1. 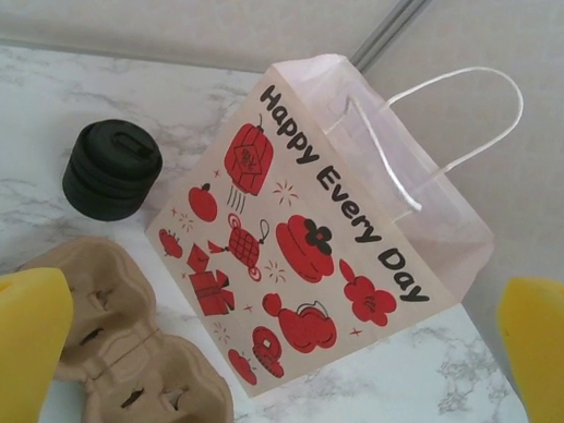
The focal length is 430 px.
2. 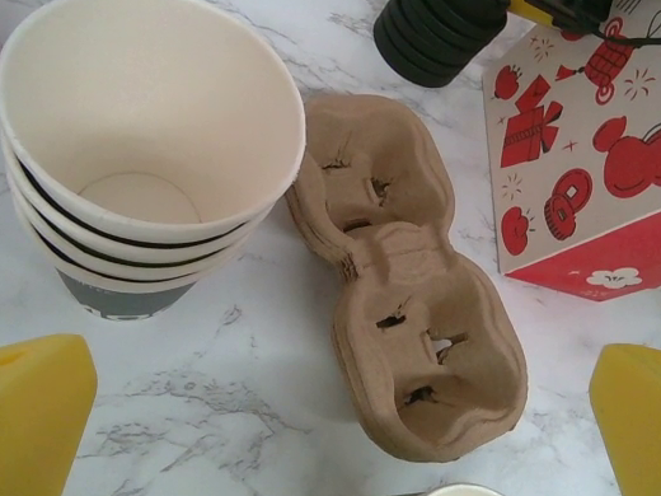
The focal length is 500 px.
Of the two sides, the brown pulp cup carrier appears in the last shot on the right.
